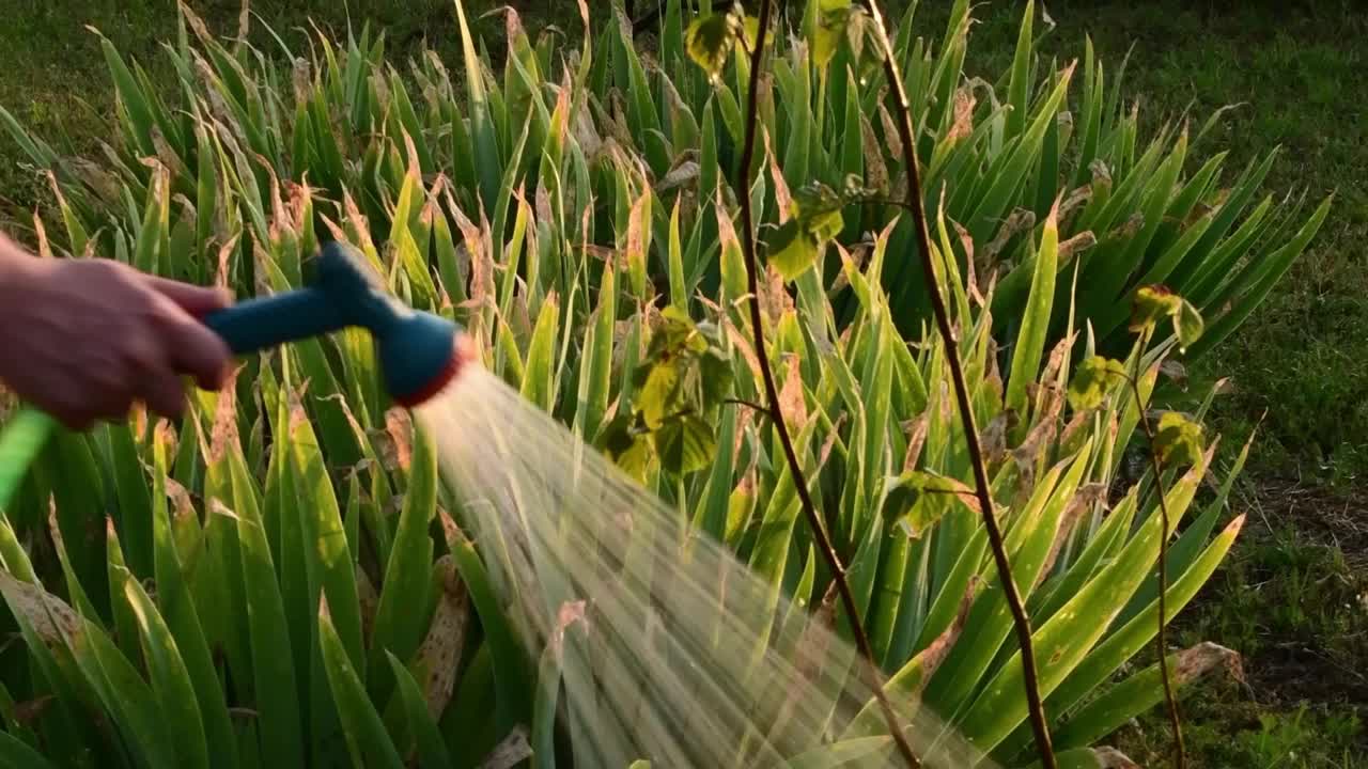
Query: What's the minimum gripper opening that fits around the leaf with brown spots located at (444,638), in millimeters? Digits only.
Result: 24
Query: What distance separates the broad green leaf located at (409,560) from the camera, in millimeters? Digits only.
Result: 1620
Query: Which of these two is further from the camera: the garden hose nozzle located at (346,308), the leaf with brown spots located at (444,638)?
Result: leaf with brown spots
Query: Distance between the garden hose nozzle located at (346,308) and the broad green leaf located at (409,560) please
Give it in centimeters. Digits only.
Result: 33.4
